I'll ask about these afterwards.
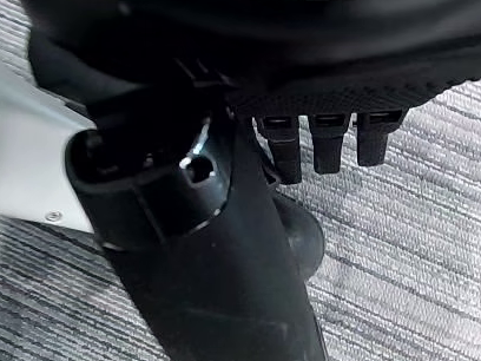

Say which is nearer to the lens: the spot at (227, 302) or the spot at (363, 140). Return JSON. {"result": "spot at (227, 302)"}
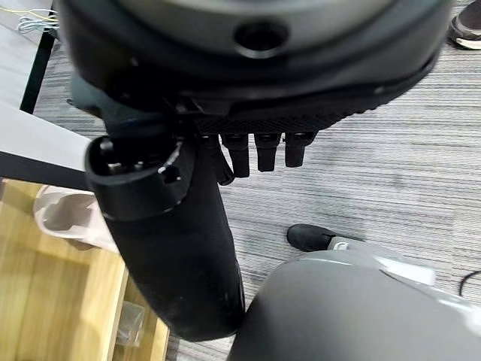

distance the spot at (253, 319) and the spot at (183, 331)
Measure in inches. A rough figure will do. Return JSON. {"result_in": 1}
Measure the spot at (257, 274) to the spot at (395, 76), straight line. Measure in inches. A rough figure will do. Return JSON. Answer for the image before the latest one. {"result_in": 2}
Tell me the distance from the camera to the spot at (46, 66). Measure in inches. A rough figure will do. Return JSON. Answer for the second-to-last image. {"result_in": 3}
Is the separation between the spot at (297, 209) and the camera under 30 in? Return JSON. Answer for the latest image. {"result": true}
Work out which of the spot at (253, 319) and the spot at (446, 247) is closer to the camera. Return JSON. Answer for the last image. {"result": "spot at (253, 319)"}
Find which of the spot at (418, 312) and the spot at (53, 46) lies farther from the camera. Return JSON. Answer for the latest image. {"result": "spot at (53, 46)"}
